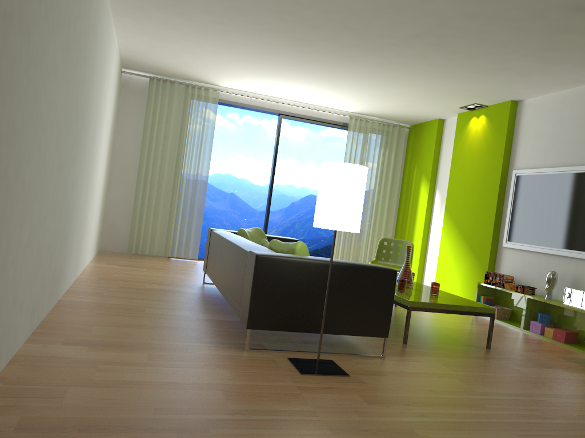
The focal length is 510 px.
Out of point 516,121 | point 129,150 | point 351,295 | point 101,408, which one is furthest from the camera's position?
point 129,150

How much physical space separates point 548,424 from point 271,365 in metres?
1.52

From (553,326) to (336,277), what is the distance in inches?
124

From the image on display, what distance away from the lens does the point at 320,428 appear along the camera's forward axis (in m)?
2.21

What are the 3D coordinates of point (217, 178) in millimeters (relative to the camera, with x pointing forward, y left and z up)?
(13907, 2062, 1106)

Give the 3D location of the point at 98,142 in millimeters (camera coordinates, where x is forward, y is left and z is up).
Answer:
(5332, 2041, 803)

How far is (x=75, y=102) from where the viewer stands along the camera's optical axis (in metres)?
3.49

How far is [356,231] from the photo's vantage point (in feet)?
9.82

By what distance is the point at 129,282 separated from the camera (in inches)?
201

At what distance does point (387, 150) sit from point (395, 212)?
1057 millimetres

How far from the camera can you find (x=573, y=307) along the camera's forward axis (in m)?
4.75

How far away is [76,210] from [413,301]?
2881 millimetres

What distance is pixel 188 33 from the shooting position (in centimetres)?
532

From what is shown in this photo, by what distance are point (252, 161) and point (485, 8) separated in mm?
10637

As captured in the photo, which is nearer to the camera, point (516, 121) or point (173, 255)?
point (516, 121)

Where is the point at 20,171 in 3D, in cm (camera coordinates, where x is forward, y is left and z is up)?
(224, 121, 21)

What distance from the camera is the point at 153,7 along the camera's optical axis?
15.4 feet

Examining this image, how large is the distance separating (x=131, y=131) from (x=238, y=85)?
169cm

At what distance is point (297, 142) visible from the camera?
1430 centimetres

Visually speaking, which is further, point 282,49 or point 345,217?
point 282,49

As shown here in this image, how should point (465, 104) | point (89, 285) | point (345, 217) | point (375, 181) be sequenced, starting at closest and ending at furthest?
1. point (345, 217)
2. point (89, 285)
3. point (465, 104)
4. point (375, 181)

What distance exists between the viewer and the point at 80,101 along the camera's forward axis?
3739mm

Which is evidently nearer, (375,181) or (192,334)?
(192,334)
